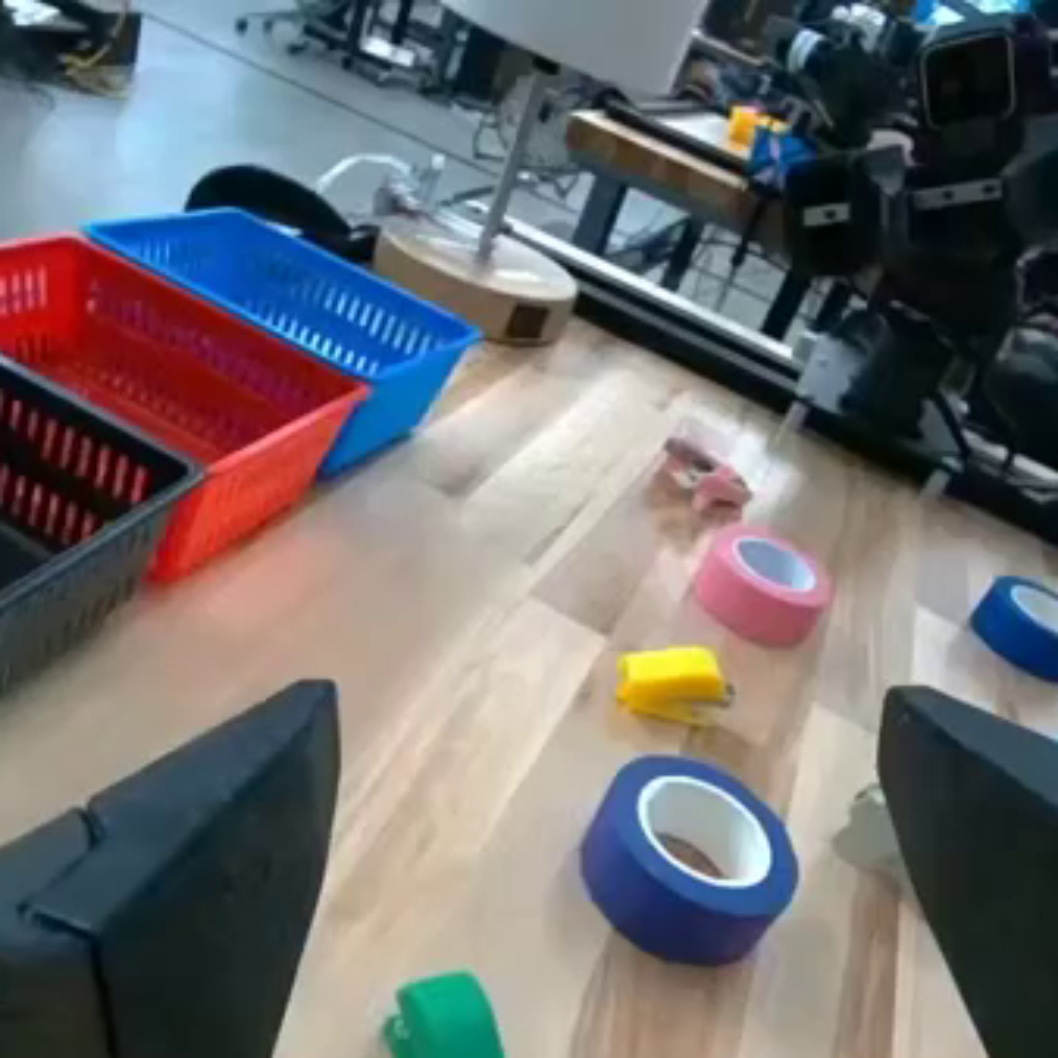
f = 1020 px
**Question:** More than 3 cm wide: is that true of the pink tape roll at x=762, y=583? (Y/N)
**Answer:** Y

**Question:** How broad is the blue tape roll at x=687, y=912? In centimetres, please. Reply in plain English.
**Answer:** Probably around 5.9 cm.

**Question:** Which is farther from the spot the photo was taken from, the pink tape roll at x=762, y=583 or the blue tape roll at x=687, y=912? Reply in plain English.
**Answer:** The pink tape roll is farther.

